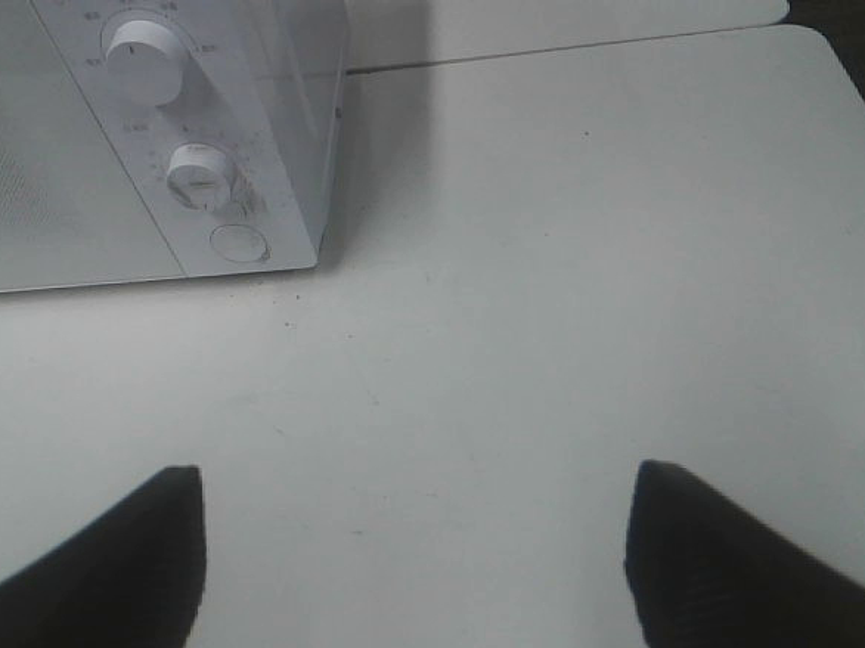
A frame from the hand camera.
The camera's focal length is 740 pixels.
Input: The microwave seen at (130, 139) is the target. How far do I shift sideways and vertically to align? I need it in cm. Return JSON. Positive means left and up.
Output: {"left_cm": 15.2, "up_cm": 2.2}
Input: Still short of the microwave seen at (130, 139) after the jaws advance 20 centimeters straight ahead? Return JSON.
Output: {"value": true}
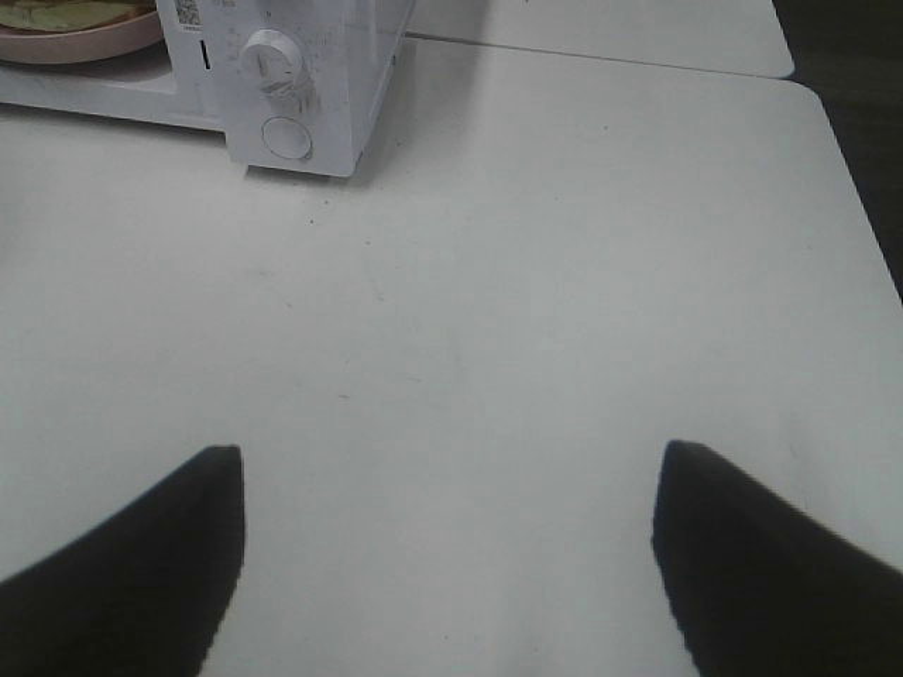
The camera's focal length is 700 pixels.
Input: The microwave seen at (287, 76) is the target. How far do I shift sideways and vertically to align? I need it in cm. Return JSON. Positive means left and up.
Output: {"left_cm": 9.6, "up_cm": 5.1}
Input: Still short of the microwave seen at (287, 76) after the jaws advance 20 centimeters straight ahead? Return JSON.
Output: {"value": true}
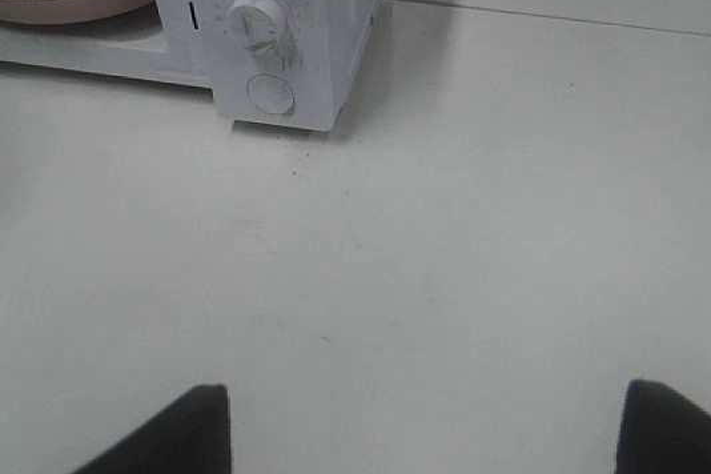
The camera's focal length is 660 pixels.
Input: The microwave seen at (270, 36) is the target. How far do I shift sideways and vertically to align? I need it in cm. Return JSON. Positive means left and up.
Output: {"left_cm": 9.6, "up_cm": 5.1}
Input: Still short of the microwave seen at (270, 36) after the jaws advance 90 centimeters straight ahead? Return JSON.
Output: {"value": false}
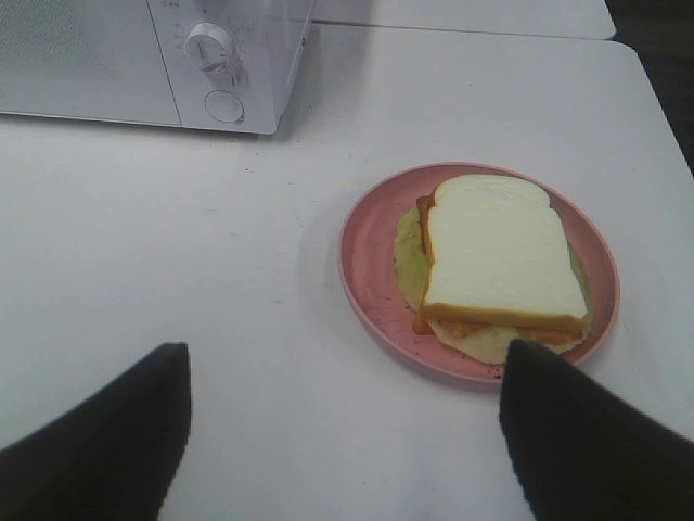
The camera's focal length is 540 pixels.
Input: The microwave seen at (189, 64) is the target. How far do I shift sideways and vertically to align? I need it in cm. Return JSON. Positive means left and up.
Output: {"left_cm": 12.9, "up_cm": 4.6}
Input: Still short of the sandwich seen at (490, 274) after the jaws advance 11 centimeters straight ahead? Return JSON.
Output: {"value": true}
